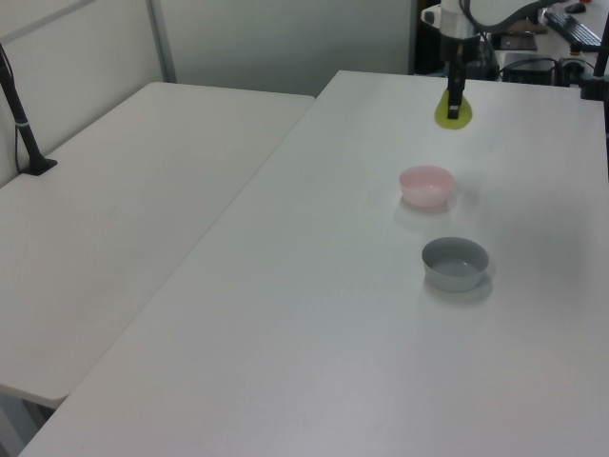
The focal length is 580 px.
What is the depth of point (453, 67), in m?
1.145
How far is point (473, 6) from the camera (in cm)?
95.7
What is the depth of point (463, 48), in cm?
111.5
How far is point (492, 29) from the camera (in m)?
0.970
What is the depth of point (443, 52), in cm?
114.3
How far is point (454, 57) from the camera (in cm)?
113.2
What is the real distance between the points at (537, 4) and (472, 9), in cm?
10.0
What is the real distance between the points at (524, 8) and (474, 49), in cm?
20.0
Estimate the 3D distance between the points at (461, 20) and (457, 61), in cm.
8.4
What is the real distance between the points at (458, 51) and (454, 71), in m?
0.042
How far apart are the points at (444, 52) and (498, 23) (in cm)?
19.1
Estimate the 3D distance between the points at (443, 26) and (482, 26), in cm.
14.4
